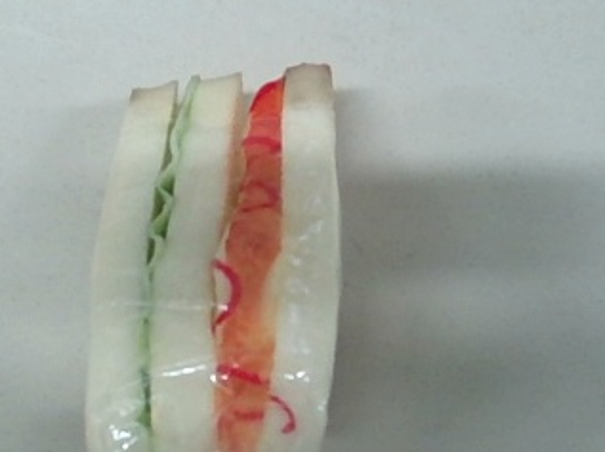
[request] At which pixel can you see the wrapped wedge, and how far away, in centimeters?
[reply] <214, 365>, 12.4 cm
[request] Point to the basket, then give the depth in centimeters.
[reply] No basket in this image.
